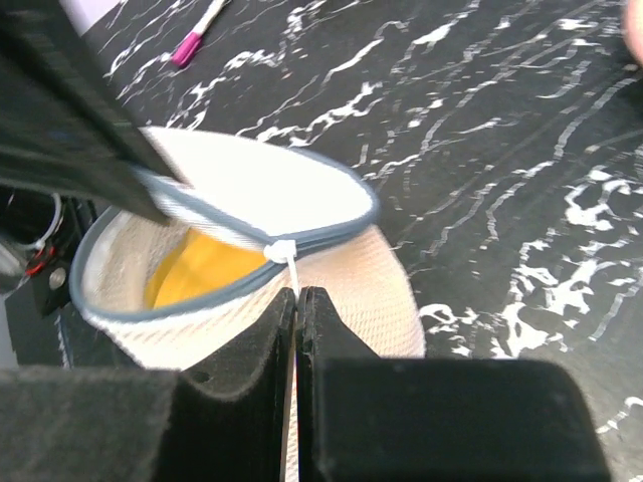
1. Estimate how far the pink pen seen at 198,36 lies from the surface at 469,25 in the physical scene.
282 mm
2. Figure out whether the surface at 469,25 or the pink pen seen at 198,36 is nearer the camera.
the surface at 469,25
3. Which lies at a shorter distance from the camera: the surface at 564,205 or the surface at 269,176?
the surface at 269,176
4. For this image, determine the depth of the surface at 282,297.
128 mm
5. Tell me the distance from the viewpoint to the surface at 296,129.
378 mm
6. The surface at 48,32 — depth?
112 mm
7. Quick one: depth of the surface at 294,201?
169 mm
